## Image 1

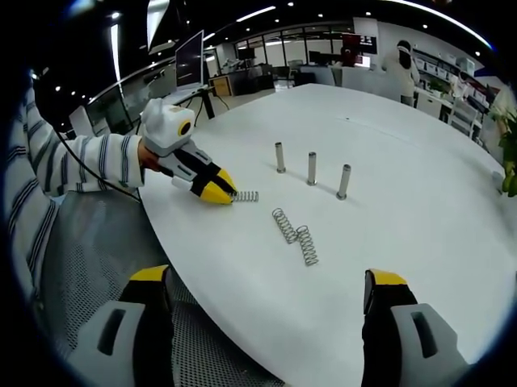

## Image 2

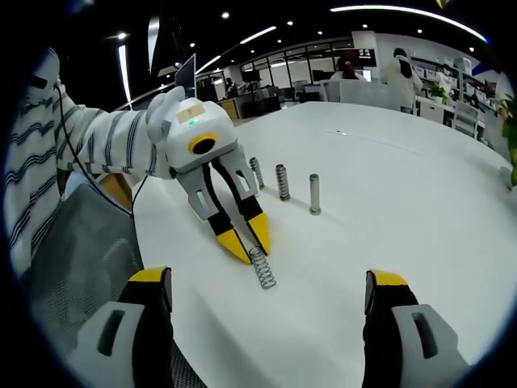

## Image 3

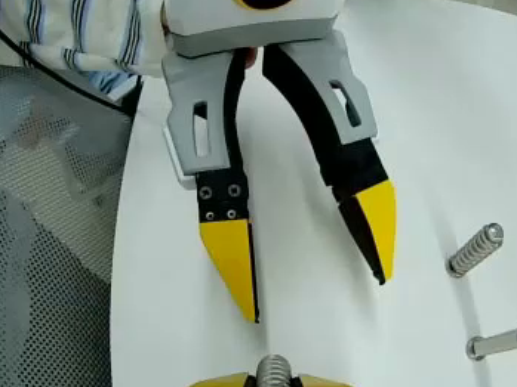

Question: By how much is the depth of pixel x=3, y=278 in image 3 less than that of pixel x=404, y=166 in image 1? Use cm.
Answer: 11.1 cm.

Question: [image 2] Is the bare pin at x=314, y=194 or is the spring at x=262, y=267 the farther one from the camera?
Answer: The bare pin.

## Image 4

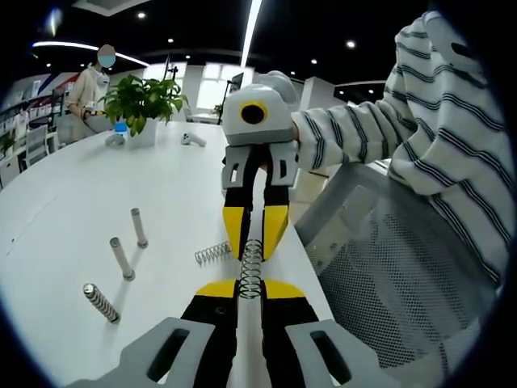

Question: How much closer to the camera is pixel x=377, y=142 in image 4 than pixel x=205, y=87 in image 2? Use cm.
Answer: 455.4 cm.

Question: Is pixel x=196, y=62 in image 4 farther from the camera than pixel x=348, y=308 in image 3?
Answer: Yes.

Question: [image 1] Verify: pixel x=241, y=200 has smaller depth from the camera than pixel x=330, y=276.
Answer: No.

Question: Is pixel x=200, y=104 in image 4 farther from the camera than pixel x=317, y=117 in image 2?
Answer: Yes.

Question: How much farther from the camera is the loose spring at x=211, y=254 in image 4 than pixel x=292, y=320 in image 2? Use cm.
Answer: 9.0 cm.

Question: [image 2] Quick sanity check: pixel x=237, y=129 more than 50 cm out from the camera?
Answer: Yes.

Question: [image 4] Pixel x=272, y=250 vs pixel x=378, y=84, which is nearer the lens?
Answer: Pixel x=272, y=250.

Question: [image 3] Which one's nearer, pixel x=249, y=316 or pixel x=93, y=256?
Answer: Pixel x=249, y=316.

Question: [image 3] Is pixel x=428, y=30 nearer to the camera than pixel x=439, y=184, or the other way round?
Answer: Pixel x=439, y=184.

